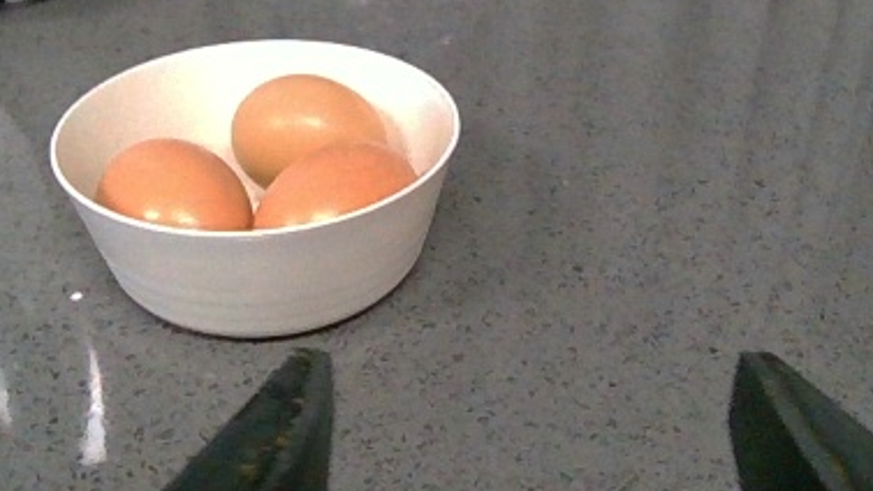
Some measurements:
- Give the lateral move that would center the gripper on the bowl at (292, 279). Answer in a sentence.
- I'd say 4.7 cm to the left.
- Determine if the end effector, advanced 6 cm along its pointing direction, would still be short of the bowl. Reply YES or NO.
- YES
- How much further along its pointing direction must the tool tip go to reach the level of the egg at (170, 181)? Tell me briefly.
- Looks like 14.2 cm.
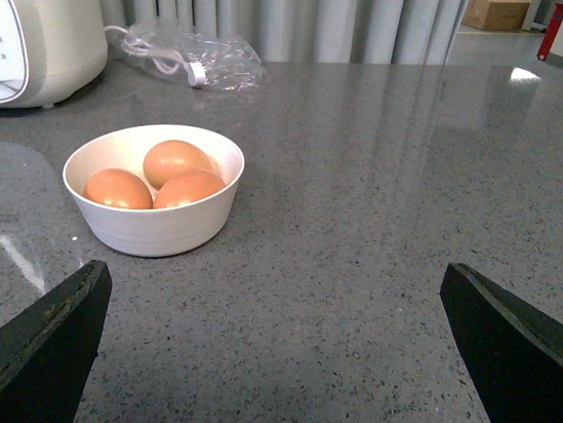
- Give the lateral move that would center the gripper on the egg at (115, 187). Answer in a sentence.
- I'd say 8.3 cm to the left.
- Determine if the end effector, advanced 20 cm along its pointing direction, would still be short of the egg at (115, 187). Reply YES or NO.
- NO
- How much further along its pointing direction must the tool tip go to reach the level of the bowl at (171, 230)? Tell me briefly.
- Looks like 11.6 cm.
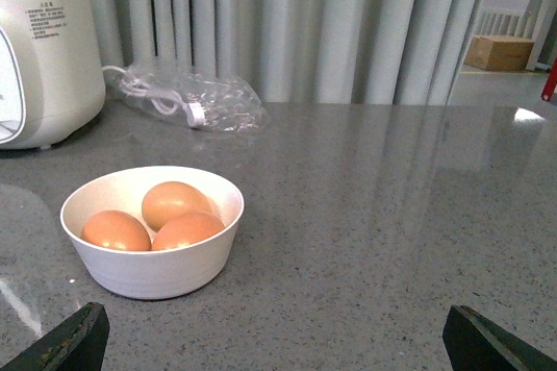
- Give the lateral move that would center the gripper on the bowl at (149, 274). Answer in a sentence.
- I'd say 5.7 cm to the left.
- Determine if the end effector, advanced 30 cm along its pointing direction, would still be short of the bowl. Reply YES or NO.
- NO
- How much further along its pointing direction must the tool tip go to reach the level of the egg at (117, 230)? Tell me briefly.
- Looks like 14.1 cm.
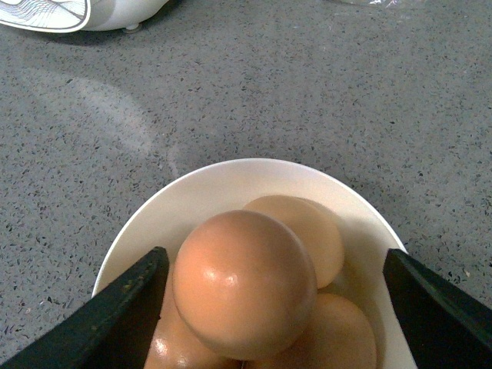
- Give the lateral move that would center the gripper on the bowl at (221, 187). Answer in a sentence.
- I'd say 2.0 cm to the left.
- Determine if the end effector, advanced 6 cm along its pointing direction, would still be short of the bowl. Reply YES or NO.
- NO
